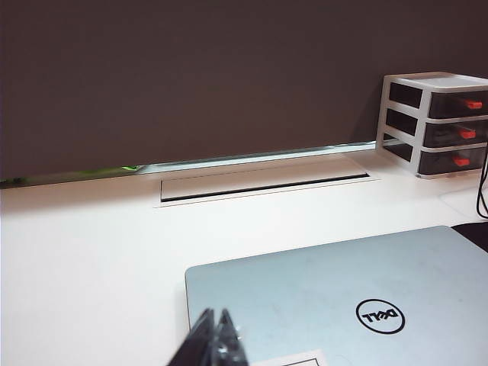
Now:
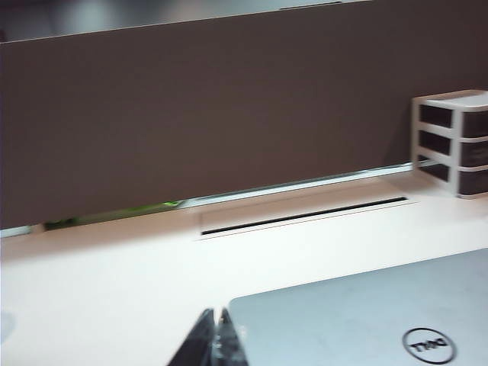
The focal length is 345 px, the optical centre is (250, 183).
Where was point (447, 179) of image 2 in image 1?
[409, 159]
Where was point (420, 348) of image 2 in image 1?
[372, 319]
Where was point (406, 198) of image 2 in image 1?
[368, 175]
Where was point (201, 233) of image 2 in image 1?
[161, 200]
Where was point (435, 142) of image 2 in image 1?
[401, 121]
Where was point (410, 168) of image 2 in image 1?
[374, 146]
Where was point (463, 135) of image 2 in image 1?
[429, 115]
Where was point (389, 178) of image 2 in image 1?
[353, 155]
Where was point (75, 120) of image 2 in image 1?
[24, 70]
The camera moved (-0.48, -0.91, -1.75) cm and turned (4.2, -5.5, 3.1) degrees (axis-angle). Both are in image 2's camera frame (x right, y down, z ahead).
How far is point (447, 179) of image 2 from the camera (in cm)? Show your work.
In image 1: (409, 159)
Lens distortion: small
Without the rotation = (409, 159) rotated by (-4.2, 5.5, -3.1) degrees = (450, 174)
Disparity in y = 174 − 179 = -5 px, too small to triangulate
Depth by eye ≈ 62.7 cm
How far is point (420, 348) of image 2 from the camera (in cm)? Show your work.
In image 1: (372, 319)
Lens distortion: small
Without the rotation = (372, 319) rotated by (-4.2, 5.5, -3.1) degrees = (424, 347)
Disparity in x = 424 − 420 = 4 px, too small to triangulate
Depth by eye ≈ 29.2 cm
